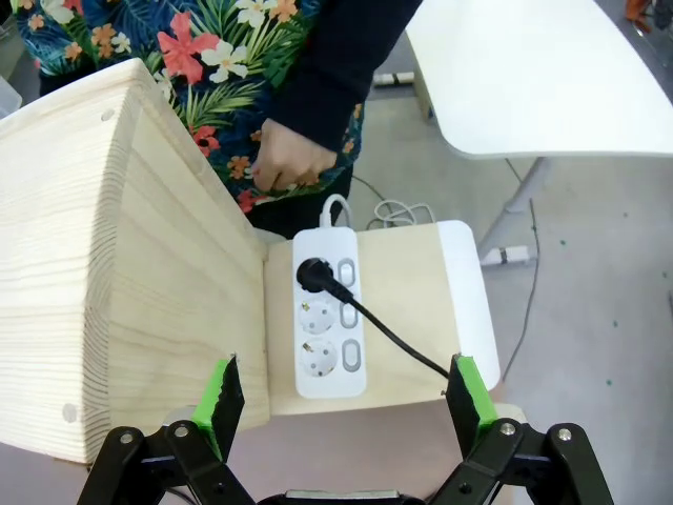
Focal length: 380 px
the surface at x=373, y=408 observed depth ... 0.421 metres
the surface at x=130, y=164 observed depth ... 0.167 metres
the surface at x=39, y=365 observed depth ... 0.120 metres
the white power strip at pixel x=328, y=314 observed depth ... 0.374 metres
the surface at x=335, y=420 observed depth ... 0.420 metres
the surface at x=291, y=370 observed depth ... 0.393 metres
